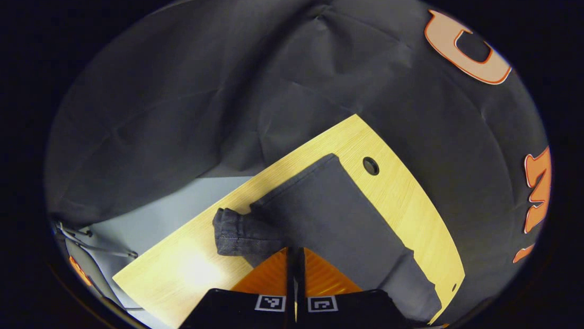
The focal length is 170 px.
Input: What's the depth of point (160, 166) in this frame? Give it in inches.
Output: 22.2 in
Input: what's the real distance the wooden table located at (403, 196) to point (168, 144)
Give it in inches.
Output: 31.2 in
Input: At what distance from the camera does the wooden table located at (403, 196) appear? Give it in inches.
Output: 15.3 in
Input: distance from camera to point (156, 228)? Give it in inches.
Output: 27.8 in
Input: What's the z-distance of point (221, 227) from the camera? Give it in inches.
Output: 7.0 in
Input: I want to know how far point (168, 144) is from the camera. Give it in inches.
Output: 19.7 in
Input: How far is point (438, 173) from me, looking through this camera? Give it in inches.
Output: 15.8 in
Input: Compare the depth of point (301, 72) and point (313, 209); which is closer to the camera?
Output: Point (313, 209)
